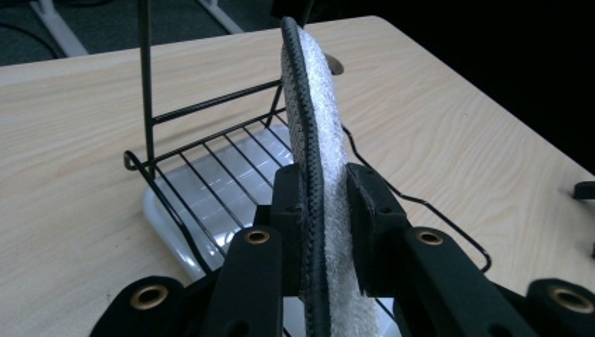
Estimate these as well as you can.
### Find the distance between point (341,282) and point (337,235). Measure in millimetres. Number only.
13

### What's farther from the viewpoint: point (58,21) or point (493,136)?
point (58,21)

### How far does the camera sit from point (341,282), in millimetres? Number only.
83

